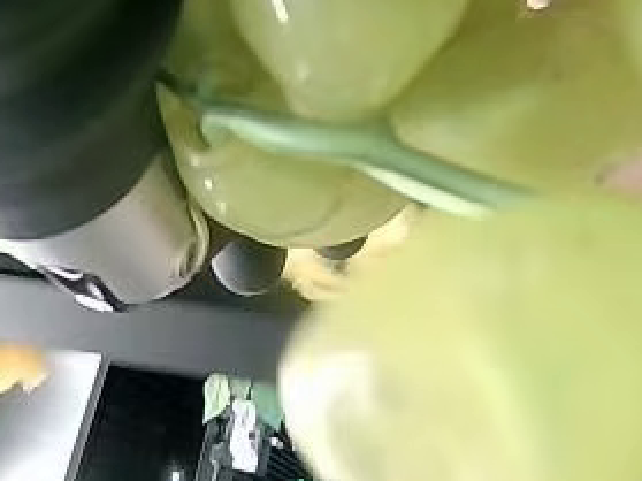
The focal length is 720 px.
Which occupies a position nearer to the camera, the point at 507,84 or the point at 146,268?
the point at 507,84

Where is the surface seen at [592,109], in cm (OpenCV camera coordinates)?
(2.6, -1.3, 7.5)

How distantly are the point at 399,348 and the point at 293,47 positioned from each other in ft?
0.10

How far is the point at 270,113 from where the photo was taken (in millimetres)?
79

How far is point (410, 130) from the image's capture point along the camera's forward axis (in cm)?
7.8

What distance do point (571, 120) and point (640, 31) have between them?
14mm

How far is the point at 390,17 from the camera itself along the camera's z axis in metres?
0.07

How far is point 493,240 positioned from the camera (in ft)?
0.21

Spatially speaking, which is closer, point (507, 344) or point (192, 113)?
point (507, 344)

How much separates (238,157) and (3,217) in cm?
2.8

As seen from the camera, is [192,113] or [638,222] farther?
[192,113]

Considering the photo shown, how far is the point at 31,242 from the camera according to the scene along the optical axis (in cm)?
8.8

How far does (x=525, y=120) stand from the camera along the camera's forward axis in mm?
76

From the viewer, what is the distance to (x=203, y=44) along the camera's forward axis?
79mm

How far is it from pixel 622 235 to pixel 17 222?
6.3cm

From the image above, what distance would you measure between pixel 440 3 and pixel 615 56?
18mm

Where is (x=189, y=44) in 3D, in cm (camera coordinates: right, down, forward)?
(-1.5, -2.2, 7.9)

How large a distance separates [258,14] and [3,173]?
0.03m

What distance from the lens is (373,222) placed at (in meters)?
0.10

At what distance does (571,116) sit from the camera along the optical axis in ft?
0.25

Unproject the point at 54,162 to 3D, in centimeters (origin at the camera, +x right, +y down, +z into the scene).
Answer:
(-2.8, -0.8, 7.3)
